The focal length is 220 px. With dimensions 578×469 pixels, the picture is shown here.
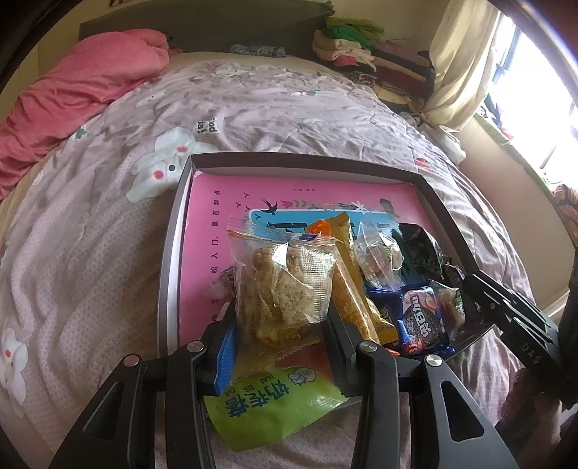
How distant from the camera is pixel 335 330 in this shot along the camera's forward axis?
86mm

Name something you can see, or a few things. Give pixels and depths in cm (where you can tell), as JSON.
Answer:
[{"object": "pink printed sheet", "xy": [202, 231], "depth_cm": 18.3}, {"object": "green packet", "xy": [267, 404], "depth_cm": 9.5}, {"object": "shallow dark-rimmed box lid", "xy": [170, 274], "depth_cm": 14.0}, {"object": "quilt", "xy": [90, 231]}]

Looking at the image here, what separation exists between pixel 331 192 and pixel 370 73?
1.541 metres

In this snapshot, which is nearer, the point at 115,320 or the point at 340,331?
the point at 340,331

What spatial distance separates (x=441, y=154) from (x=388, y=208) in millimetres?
431

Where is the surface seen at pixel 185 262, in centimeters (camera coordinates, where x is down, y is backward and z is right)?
(1.2, -16.3, -7.8)

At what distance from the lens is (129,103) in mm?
353

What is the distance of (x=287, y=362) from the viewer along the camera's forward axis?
11.0cm

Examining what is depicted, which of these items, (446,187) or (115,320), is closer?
(115,320)

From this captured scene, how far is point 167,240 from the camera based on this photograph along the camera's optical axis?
144 mm

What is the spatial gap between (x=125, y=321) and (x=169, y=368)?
9.9 centimetres

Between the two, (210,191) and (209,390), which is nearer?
(209,390)

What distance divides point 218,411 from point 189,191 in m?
0.184

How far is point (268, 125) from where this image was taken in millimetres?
334

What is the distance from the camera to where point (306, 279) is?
97 mm

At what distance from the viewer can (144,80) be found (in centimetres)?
45.7

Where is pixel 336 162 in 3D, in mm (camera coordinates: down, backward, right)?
(-99, -243, 61)

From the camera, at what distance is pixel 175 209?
0.163 m
